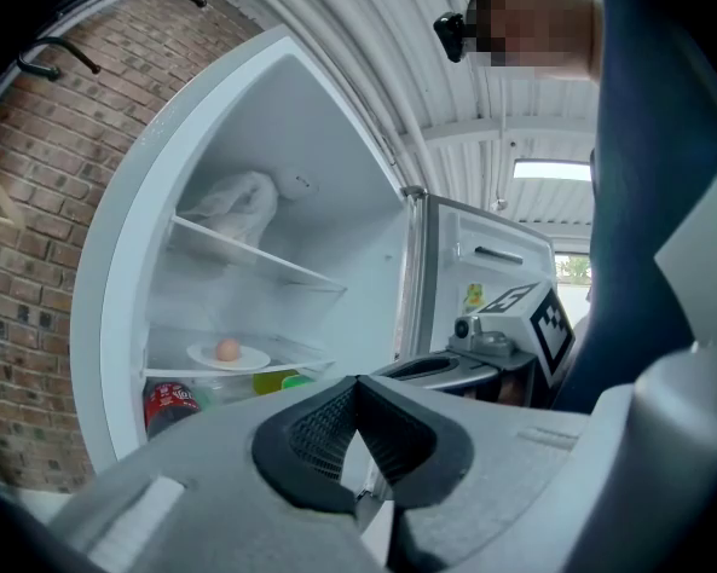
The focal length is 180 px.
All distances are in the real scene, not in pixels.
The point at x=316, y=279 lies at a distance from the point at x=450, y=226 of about 35.7 cm.
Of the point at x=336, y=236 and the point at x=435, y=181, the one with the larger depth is the point at x=435, y=181.
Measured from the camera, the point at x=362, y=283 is 47.9 cm away.
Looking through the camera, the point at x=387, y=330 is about 42.1 cm away.
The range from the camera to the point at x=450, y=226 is 40.4 cm.
